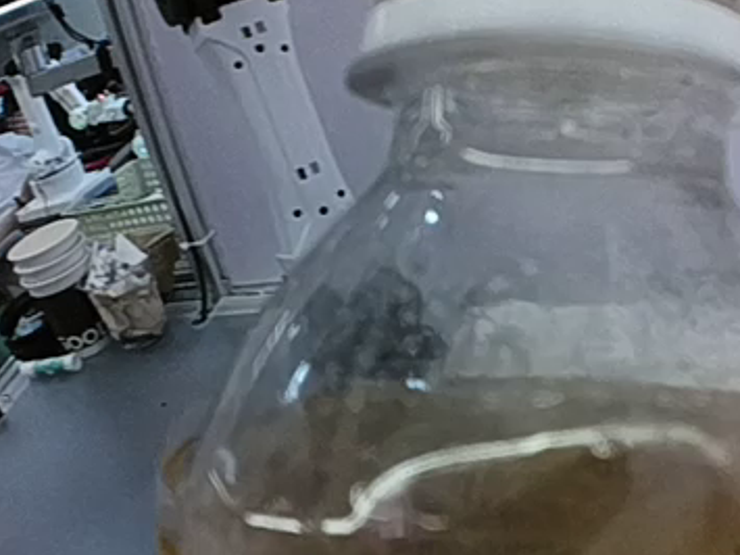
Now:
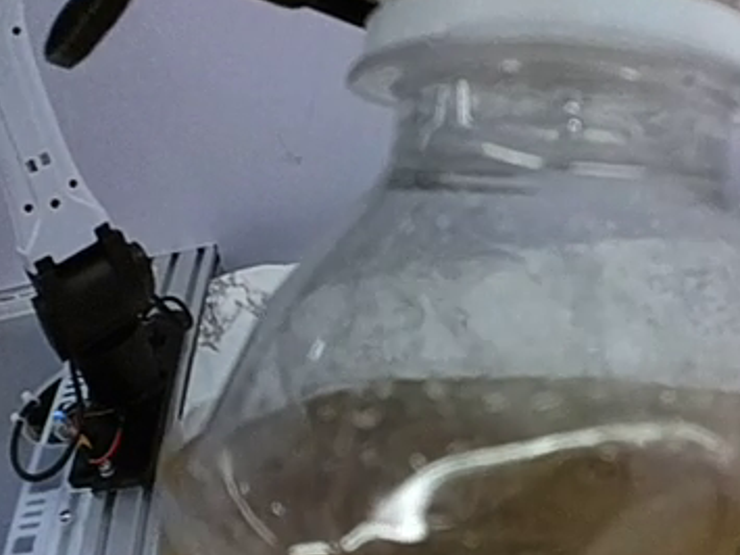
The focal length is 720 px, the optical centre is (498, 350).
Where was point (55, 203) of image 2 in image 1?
[323, 210]
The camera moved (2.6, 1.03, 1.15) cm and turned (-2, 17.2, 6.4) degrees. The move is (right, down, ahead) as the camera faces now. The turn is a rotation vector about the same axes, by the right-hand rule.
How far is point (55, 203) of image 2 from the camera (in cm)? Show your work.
Same point in image 1: (323, 210)
Lens distortion: too large to triangulate
Depth by eye ≈ 39.5 cm
